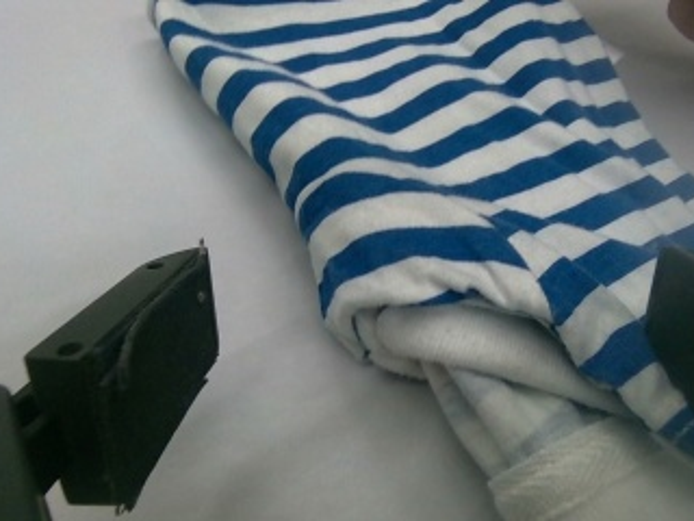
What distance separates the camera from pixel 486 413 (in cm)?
9.3

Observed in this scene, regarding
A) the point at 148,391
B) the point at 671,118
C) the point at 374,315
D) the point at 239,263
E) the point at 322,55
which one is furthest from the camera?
the point at 671,118

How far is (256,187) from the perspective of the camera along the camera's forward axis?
0.465 feet

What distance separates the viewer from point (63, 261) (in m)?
0.121

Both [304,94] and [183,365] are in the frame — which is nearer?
[183,365]

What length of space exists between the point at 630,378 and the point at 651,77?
196 millimetres

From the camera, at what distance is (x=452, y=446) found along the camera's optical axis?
10.7cm

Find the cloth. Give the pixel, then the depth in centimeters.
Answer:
[484,261], 9.2 centimeters

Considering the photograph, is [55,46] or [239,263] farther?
[55,46]

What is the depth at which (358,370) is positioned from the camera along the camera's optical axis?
0.115 meters

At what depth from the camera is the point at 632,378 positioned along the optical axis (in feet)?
0.253

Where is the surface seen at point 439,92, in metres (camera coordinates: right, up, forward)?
(0.029, 0.053, 0.148)

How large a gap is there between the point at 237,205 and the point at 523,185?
0.266 feet

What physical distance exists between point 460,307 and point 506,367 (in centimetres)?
1.5

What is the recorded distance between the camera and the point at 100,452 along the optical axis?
2.41 inches

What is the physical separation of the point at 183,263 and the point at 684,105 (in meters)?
0.228

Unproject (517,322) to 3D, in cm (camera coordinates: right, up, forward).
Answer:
(3.5, -1.3, 9.4)

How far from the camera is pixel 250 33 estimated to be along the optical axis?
165 millimetres
